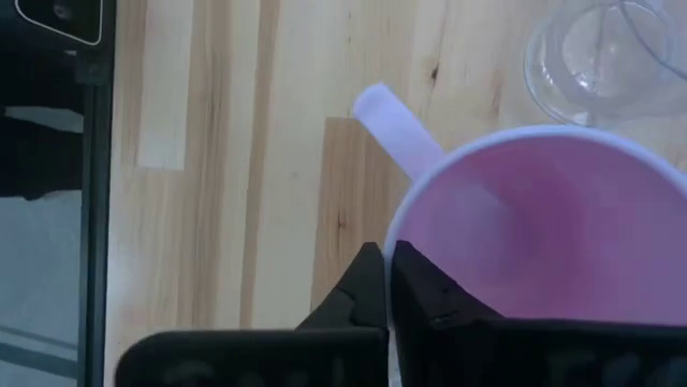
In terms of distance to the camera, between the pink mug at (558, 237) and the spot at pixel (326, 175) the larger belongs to the spot at pixel (326, 175).
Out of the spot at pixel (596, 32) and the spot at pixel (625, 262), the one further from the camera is the spot at pixel (596, 32).
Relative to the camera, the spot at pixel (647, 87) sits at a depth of 15.8 centimetres.
